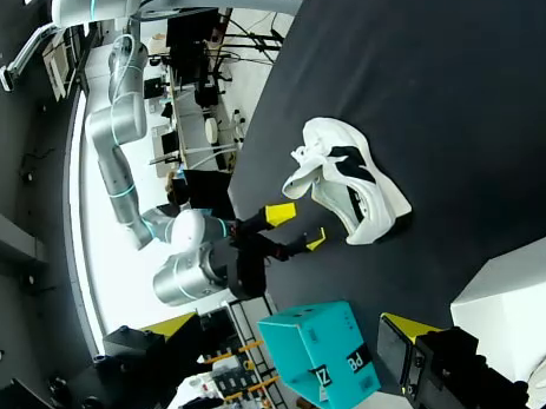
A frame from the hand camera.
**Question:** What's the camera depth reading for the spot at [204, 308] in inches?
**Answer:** About 121 inches

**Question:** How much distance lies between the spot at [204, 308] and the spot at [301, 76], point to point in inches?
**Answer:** About 126 inches

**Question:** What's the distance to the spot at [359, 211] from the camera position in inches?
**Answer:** About 17 inches

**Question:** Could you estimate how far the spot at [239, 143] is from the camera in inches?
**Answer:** About 127 inches

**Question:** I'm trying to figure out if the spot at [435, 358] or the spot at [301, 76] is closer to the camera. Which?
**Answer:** The spot at [435, 358]

